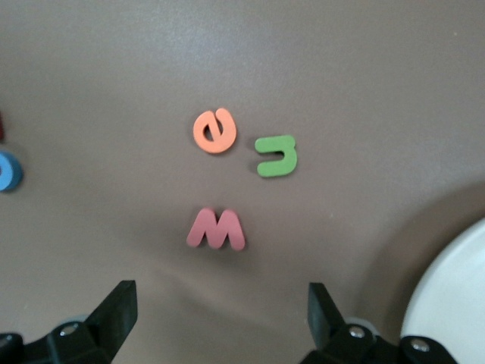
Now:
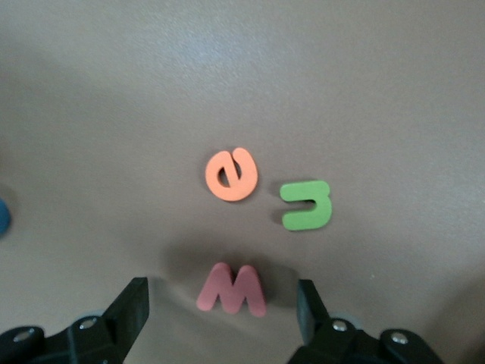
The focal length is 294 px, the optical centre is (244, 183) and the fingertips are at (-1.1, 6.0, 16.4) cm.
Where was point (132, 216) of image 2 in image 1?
[131, 170]
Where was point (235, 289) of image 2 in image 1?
[218, 228]
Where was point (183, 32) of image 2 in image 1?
[173, 10]
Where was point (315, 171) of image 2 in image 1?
[284, 127]
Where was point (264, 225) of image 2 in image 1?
[241, 173]
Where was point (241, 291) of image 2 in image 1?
[224, 230]
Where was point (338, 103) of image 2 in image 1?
[302, 72]
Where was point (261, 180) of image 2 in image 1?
[239, 136]
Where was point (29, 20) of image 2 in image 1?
out of view
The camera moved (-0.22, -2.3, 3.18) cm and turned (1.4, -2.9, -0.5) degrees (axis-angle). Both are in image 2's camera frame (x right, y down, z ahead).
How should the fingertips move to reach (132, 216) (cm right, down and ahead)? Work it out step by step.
Match in image 1: (131, 170)
Lens distortion: small
Without the rotation = (131, 170) rotated by (-1.4, 2.9, 0.5) degrees = (148, 176)
Shift in y = 176 − 216 = -40 px
Pixels from centre = 176 − 183 = -7 px
Depth = (focal length × move down − pixels from centre × move ahead) ÷ shift = (294 × (-2.3) − (-7) × 3.18) ÷ (-40) = (-676.2 − (-22.26)) ÷ (-40) = -653.94 ÷ (-40) = 16.3 cm
Right of the camera = (x − centre x) × depth ÷ focal length = (132 − 244) × 16.3 ÷ 294 = -6.2 cm
Down from the camera = (y − centre y) × depth ÷ focal length = (216 − 183) × 16.3 ÷ 294 = 1.8 cm
Offset = (right, down, depth) − fingertips = (-6.2, 1.8, 16.3) − (-1.1, 6.0, 16.4) = (-5.1, -4.2, -0.1) cm
Would the fingertips close on that exact spot? no
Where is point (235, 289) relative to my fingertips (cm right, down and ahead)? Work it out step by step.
Match in image 1: (218, 228)
Lens distortion: small
Without the rotation = (218, 228) rotated by (-1.4, 2.9, 0.5) degrees = (232, 235)
Shift in y = 235 − 289 = -54 px
Pixels from centre = 235 − 183 = 52 px
Depth = (focal length × move down − pixels from centre × move ahead) ÷ shift = (294 × (-2.3) − 52 × 3.18) ÷ (-54) = (-676.2 − 165.36) ÷ (-54) = -841.56 ÷ (-54) = 15.6 cm
Right of the camera = (x − centre x) × depth ÷ focal length = (235 − 244) × 15.6 ÷ 294 = -0.5 cm
Down from the camera = (y − centre y) × depth ÷ focal length = (289 − 183) × 15.6 ÷ 294 = 5.6 cm
Offset = (right, down, depth) − fingertips = (-0.5, 5.6, 15.6) − (-1.1, 6.0, 16.4) = (0.6, -0.4, -0.8) cm
Would the fingertips close on that exact spot? yes
